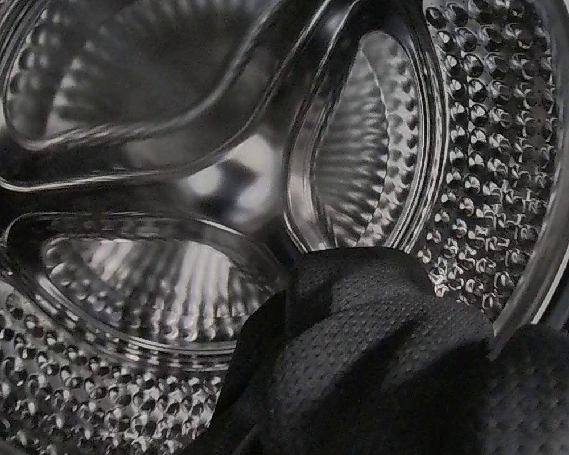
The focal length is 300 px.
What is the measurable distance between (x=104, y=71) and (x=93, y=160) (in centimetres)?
7.6

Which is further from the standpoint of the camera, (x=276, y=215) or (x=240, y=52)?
(x=276, y=215)

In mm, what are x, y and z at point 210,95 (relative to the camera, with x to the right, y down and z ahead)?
(-64, -108, 233)

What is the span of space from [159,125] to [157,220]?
0.083 metres

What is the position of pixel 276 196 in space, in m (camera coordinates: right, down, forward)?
(-0.008, -0.029, 0.277)

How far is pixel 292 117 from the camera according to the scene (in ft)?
0.825

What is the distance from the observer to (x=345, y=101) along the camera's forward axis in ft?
0.896

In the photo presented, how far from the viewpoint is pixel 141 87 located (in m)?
0.224

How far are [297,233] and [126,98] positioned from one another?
19.9cm

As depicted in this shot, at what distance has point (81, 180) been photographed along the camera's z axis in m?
0.237

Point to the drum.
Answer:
(494, 173)

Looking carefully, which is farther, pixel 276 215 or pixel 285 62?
pixel 276 215

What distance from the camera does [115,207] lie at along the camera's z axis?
0.250 metres

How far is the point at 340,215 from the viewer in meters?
0.318

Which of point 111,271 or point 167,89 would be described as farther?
point 111,271

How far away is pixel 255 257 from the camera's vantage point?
0.297m

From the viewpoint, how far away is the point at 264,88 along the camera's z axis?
23.8cm

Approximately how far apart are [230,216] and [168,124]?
0.097m
